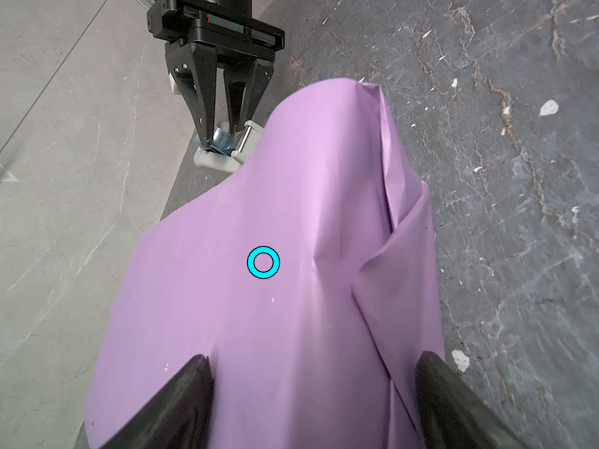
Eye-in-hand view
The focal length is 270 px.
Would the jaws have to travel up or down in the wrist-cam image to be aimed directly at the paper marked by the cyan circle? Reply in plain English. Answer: In the wrist camera frame, the gripper points at the paper marked by the cyan circle by going up.
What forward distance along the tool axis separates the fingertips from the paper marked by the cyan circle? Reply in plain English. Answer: The paper marked by the cyan circle lies ahead of the gripper tips, along the gripper axis, by 0.015 m.
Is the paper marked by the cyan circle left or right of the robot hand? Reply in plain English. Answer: To grasp the paper marked by the cyan circle, the jaws have to slide left.
